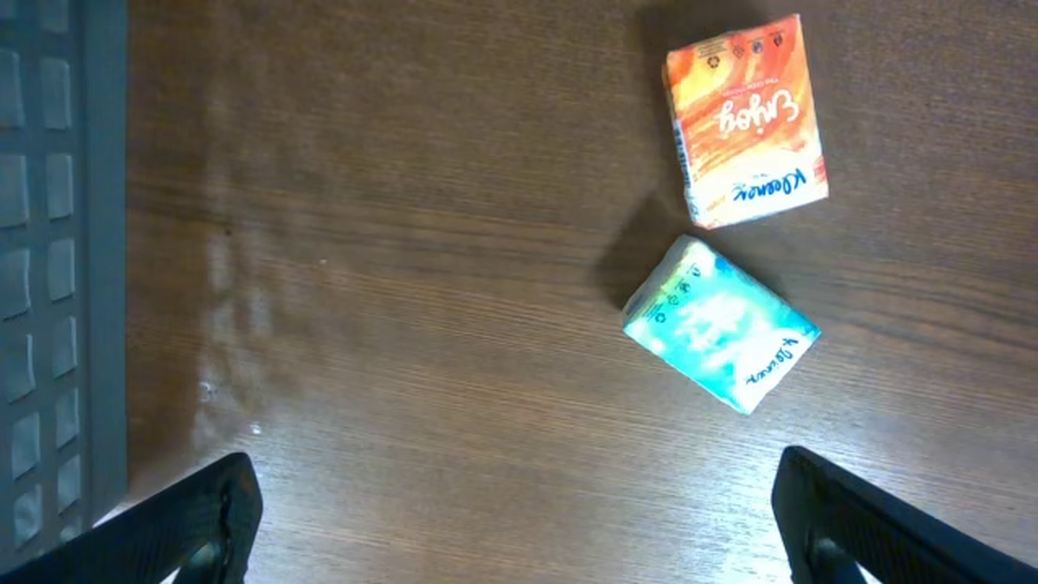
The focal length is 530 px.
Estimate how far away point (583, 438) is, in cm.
28.6
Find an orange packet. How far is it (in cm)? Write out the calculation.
Location: (737, 80)
Edges: (729, 33), (763, 217)
Size in the image = sqrt((763 - 729)^2 + (217 - 33)^2) = 187 px
Real size ≈ 7.6 cm
Distance from the camera = focal length * real size / size in the image = 530 * 7.6 / 187 = 21.5 cm
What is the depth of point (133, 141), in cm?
26.3
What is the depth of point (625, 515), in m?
0.296
